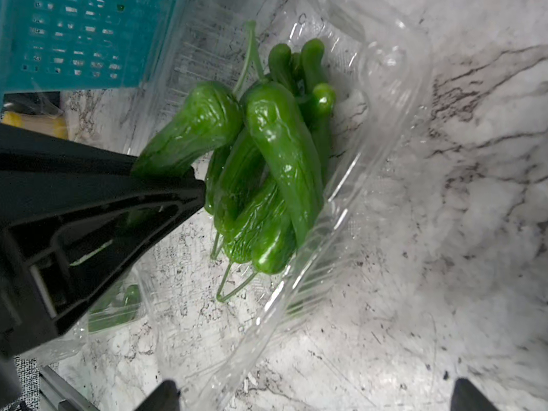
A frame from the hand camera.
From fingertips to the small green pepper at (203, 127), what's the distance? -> Around 9.2 cm, I'd say.
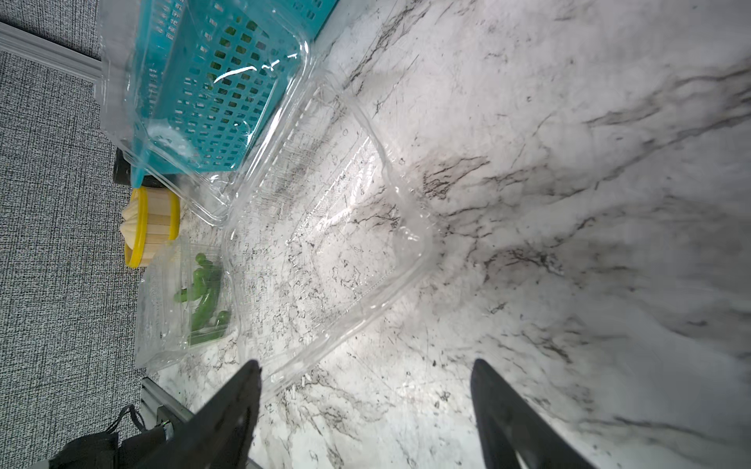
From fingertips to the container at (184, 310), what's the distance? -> Around 31.9 cm, I'd say.
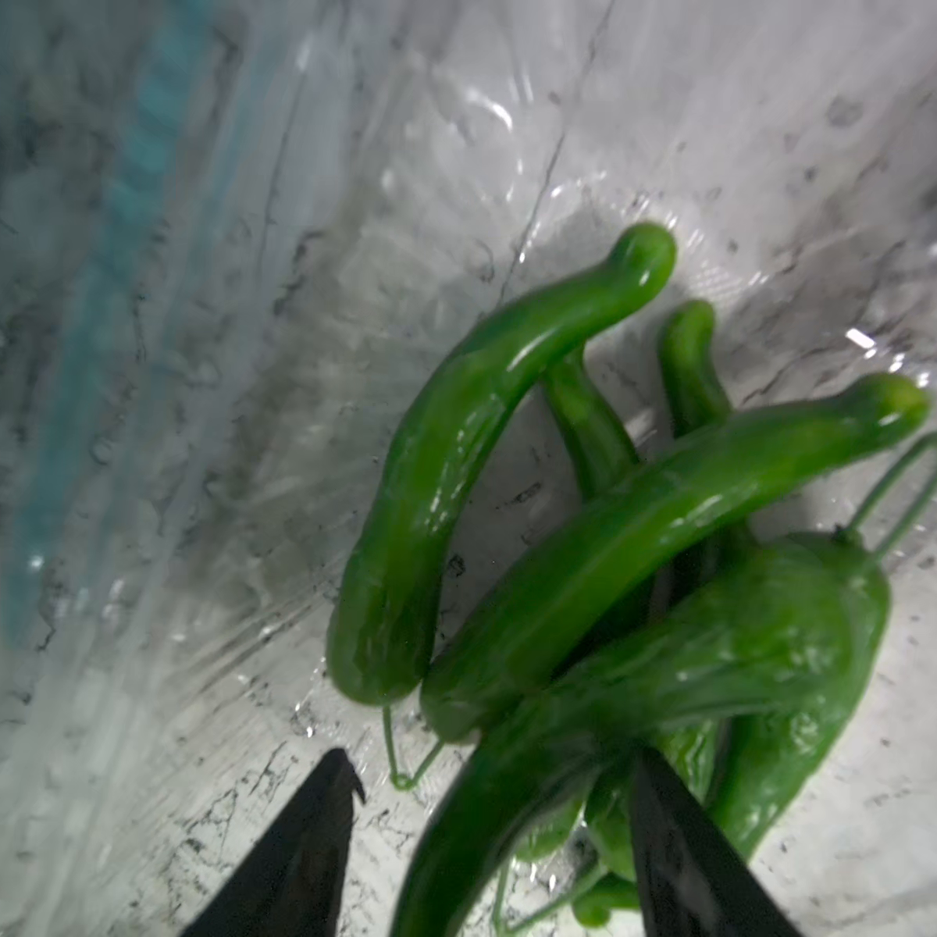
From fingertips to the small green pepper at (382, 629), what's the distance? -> Around 2.9 cm, I'd say.
